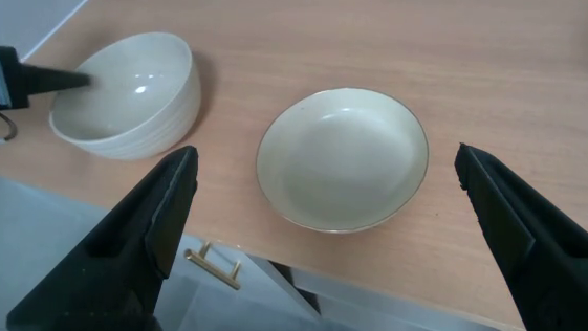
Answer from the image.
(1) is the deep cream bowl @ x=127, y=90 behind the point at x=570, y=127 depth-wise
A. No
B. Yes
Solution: B. Yes
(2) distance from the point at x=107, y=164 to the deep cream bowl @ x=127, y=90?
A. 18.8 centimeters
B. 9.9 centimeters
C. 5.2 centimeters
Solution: B. 9.9 centimeters
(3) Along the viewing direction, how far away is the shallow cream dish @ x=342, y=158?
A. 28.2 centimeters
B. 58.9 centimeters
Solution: A. 28.2 centimeters
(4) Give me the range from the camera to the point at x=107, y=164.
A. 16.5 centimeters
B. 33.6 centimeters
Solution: B. 33.6 centimeters
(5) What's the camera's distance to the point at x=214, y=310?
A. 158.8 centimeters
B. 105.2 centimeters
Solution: B. 105.2 centimeters
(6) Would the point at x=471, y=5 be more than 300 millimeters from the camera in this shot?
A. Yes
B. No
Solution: A. Yes
